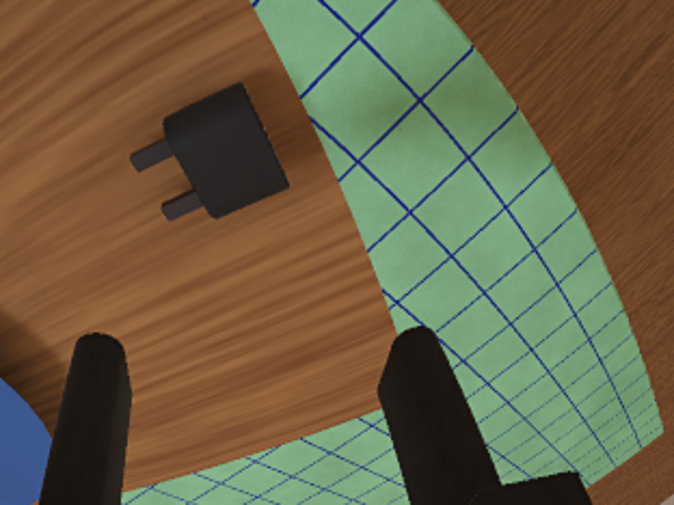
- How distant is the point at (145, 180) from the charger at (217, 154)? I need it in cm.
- 3.9 centimeters
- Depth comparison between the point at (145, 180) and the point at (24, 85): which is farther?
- the point at (145, 180)
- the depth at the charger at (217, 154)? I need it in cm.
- 15.1 centimeters
